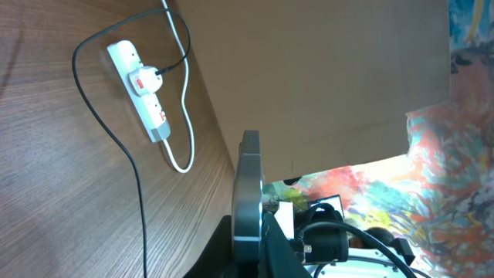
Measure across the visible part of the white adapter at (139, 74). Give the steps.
Physical size ≈ 20.2 cm
Edge pixels: (123, 40), (169, 134)
Apparent size = √((169 − 123)² + (134 − 40)²) = 105 px
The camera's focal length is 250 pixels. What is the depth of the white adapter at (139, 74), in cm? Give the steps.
Depth = focal length × physical size ÷ apparent size = 250 × 20.2 ÷ 105 = 48.1 cm
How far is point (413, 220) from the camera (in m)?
2.52
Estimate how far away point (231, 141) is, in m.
0.97
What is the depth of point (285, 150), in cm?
94.8
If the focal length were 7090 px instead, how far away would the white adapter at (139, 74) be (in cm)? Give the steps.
Depth = focal length × physical size ÷ apparent size = 7090 × 20.2 ÷ 105 = 1364.0 cm
